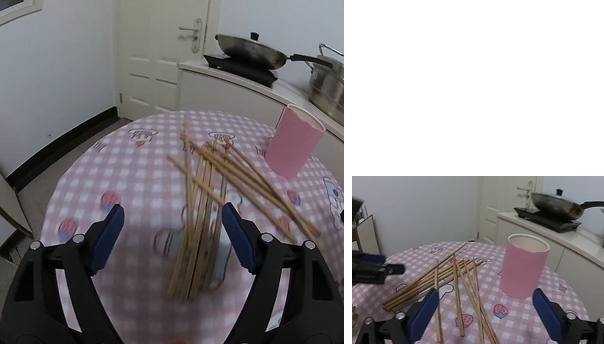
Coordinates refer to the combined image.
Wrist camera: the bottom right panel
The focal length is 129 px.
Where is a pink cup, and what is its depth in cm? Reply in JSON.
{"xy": [523, 269], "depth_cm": 20.9}
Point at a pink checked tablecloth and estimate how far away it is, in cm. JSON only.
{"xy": [513, 327], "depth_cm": 18.2}
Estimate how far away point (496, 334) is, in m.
0.171
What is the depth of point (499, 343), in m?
0.152
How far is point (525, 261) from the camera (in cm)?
20.1
